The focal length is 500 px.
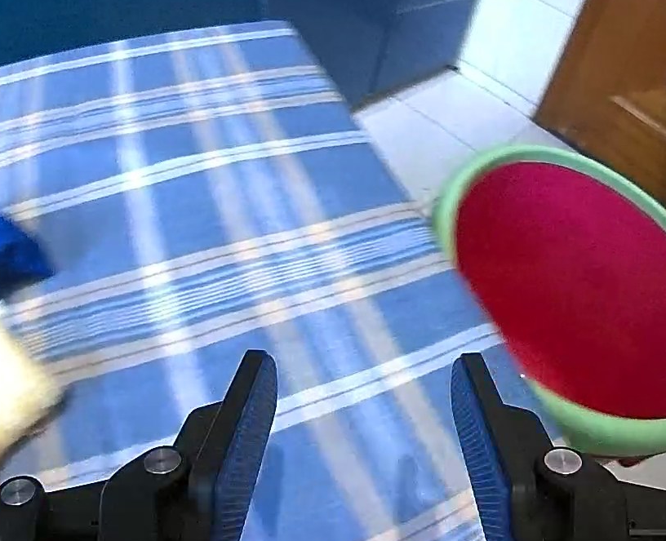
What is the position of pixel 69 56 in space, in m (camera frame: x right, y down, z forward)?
(-0.213, -0.165, 0.336)

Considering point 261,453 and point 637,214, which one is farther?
point 637,214

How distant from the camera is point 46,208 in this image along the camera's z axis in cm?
24.4

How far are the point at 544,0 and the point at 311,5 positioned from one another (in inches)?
27.36

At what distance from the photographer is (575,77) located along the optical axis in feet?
3.767

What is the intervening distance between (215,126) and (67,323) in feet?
0.504

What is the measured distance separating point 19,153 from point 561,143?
1.356 metres

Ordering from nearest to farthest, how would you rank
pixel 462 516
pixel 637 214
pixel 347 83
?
pixel 462 516, pixel 637 214, pixel 347 83

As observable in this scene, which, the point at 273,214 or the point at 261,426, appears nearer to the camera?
the point at 261,426

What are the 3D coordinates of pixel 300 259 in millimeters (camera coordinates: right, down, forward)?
(-16, -6, 249)

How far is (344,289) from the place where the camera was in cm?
24.2

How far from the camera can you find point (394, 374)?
8.56 inches

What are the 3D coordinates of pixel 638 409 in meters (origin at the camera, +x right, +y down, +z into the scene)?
(0.259, 0.125, 0.364)

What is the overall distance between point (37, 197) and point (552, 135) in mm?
1361

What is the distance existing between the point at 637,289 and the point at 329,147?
29.8cm

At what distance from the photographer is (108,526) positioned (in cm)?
6.3

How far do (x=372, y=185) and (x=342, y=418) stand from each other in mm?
140

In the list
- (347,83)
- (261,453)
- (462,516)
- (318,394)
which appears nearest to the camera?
(261,453)

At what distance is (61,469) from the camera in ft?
0.556

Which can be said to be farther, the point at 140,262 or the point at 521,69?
the point at 521,69

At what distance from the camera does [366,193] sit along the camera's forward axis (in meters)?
0.282

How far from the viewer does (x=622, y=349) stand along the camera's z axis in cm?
40.9

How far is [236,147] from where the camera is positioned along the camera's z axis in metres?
0.289
